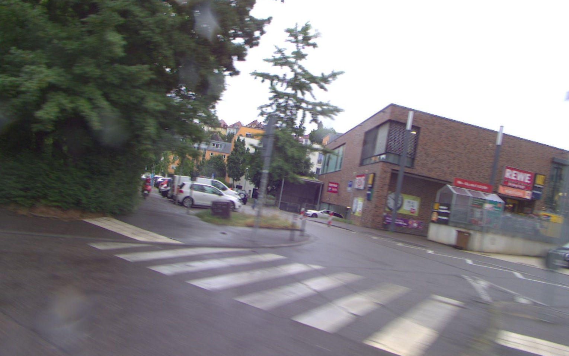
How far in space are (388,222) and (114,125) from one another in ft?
73.3

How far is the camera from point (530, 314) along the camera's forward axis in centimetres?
682

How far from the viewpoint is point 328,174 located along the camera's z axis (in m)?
48.1

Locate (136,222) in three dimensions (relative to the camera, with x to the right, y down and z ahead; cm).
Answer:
(-425, 124, 1053)

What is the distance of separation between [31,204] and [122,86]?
12.3ft

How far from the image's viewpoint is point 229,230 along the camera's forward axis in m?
12.6

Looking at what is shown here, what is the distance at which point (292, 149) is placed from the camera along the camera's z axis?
1598cm

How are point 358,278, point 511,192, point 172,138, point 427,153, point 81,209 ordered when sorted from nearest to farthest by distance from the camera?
1. point 358,278
2. point 81,209
3. point 172,138
4. point 427,153
5. point 511,192

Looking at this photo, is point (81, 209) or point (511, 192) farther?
point (511, 192)

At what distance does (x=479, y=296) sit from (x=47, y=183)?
10.7m

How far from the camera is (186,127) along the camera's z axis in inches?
448

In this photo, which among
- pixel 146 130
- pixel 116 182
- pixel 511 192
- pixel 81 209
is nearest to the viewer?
pixel 146 130

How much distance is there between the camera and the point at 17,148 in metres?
11.9

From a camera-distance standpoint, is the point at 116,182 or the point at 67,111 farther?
the point at 116,182

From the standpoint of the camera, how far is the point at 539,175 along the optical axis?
30.8 metres

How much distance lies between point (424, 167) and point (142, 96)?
23.8 metres

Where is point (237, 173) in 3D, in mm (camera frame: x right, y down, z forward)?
(-9069, -785, 70921)

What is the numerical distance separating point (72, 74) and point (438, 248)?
56.5 feet

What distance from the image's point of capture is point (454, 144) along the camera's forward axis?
2878 centimetres

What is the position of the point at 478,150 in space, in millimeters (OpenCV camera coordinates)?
(15499, -2093, 29355)

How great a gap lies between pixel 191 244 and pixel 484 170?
2769cm

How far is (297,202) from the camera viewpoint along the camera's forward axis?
55540 millimetres

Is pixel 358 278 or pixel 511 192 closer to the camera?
pixel 358 278
